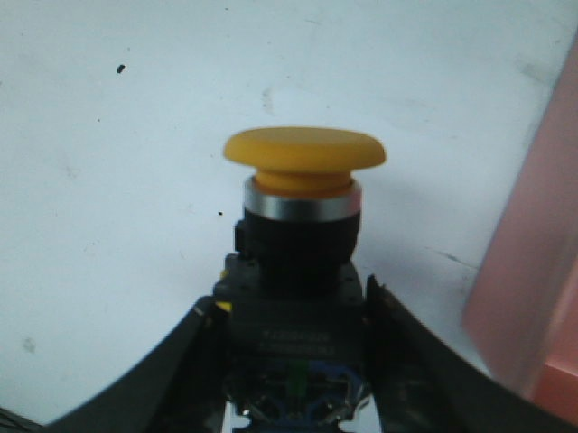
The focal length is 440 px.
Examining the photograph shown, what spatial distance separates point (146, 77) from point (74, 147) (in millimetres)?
65

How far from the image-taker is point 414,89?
0.27m

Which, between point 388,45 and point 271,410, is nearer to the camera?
point 271,410

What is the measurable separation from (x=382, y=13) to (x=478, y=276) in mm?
168

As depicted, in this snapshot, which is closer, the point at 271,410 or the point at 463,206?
the point at 271,410

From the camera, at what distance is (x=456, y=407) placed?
0.07 metres

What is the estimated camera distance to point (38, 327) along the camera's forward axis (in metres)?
0.30

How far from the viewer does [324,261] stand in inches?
4.24

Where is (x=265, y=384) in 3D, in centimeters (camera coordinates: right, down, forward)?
(-0.5, 4.4, 11.0)

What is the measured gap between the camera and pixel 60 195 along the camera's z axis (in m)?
0.29

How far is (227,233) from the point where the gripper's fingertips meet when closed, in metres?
0.17

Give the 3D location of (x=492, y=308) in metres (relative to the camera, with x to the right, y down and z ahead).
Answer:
(0.107, 0.054, 0.233)

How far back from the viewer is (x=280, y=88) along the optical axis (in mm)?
275

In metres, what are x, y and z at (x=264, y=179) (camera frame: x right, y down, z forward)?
(-0.005, -0.006, 0.106)

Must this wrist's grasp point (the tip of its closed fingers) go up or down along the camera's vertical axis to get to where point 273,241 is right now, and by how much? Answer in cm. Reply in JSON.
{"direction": "up", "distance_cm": 2.3}

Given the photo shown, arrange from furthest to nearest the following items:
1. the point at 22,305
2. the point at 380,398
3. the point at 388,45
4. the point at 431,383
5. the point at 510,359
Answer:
the point at 22,305 → the point at 388,45 → the point at 510,359 → the point at 380,398 → the point at 431,383

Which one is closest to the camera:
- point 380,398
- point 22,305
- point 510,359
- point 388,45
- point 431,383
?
point 431,383

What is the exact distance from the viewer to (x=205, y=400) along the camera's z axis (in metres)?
0.09

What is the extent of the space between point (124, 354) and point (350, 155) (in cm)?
25.2

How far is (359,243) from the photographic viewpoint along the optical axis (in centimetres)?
27.9

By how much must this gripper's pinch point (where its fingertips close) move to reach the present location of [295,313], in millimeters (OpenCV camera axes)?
(-1, -6, -10)

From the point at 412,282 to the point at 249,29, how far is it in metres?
0.19

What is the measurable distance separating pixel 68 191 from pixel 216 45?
0.13 m

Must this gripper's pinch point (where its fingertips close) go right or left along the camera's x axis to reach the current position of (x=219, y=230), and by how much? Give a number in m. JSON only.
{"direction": "left", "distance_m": 0.045}

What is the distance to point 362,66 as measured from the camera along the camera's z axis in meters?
0.27

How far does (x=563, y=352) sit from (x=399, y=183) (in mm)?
139

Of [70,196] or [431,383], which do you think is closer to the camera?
[431,383]
